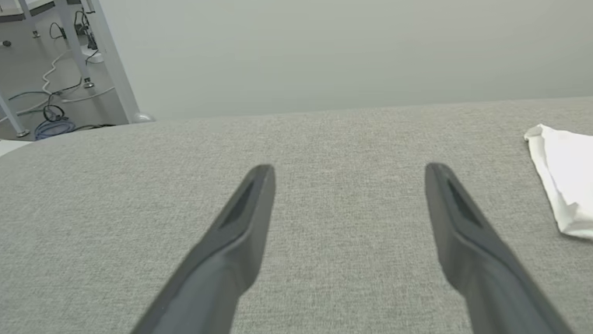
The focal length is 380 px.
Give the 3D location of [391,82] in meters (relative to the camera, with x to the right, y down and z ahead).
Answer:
(0.158, -0.142, 0.614)

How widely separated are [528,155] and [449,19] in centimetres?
34.1

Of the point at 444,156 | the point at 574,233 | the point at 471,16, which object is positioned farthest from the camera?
the point at 471,16

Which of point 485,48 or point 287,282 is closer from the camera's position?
point 287,282

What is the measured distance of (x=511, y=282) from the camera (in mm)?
65

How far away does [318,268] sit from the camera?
0.220m

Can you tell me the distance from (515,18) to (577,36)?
0.109 metres

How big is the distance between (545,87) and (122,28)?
0.692 m

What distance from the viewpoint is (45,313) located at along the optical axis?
8.85 inches

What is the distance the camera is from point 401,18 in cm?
54.9

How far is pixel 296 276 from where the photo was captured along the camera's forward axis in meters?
0.218

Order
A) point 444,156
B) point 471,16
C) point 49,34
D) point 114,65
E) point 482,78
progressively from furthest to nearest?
1. point 49,34
2. point 114,65
3. point 482,78
4. point 471,16
5. point 444,156

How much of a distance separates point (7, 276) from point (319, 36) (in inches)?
18.83

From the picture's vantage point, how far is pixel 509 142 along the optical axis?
0.301 m

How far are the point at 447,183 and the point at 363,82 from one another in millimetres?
551

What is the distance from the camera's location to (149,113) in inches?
27.44

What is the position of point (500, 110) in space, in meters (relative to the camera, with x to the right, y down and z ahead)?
(0.203, -0.056, 0.356)

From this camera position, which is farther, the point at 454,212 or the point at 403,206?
the point at 403,206

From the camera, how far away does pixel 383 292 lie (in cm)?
20.2

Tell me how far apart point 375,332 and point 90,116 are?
1.354 m

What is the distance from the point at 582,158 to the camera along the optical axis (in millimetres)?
265

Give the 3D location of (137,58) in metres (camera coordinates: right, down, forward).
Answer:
(-0.258, -0.177, 0.635)

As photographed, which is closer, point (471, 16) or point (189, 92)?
point (471, 16)
